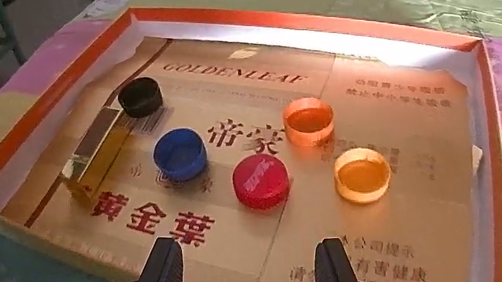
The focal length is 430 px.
Q1. Picture this frame reflected across its vertical center line. On which side of the red cap @ 261,182, left or right, does the blue cap @ 181,151 land?
A1. right

Q2. In the camera's image, would moving the red cap @ 261,182 straight to the left head it toward the blue cap @ 181,151?
A2. yes

